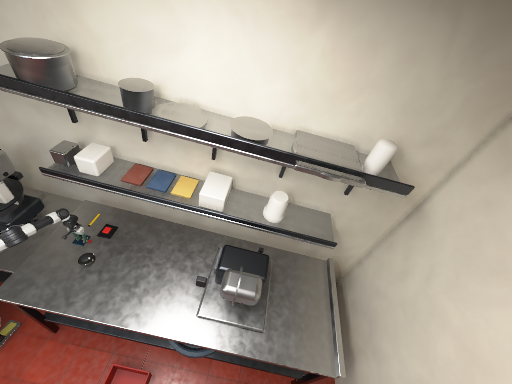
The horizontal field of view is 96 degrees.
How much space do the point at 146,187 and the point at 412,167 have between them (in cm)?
198.7

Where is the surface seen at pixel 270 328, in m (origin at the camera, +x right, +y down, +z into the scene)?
(0.110, 1.033, 1.753)

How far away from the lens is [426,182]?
1710mm

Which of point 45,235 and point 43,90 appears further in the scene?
point 45,235

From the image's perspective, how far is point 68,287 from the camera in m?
1.660

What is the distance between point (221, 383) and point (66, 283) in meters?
1.616

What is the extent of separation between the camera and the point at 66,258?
179.4 cm

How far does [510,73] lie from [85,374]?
11.981ft

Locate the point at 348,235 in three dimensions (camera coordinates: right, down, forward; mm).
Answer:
(894, 420, 2237)

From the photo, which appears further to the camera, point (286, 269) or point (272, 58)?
point (286, 269)

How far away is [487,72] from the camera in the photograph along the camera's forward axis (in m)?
1.208

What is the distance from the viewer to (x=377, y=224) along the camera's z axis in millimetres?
2079

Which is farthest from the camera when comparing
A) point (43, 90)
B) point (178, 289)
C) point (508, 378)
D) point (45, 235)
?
point (45, 235)

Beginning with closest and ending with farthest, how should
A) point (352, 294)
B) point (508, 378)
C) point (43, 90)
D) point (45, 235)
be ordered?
point (508, 378), point (43, 90), point (45, 235), point (352, 294)

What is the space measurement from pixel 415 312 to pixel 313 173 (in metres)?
1.283

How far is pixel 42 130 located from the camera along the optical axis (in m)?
1.913

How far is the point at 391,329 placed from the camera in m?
1.803

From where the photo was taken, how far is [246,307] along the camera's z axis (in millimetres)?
1774

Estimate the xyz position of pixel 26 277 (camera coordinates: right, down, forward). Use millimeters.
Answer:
(-1634, 609, 1648)

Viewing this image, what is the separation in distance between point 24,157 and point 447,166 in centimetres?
353.6

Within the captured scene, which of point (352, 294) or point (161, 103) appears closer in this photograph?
point (161, 103)

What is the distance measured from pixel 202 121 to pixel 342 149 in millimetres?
913

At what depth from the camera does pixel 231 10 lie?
3.904 ft
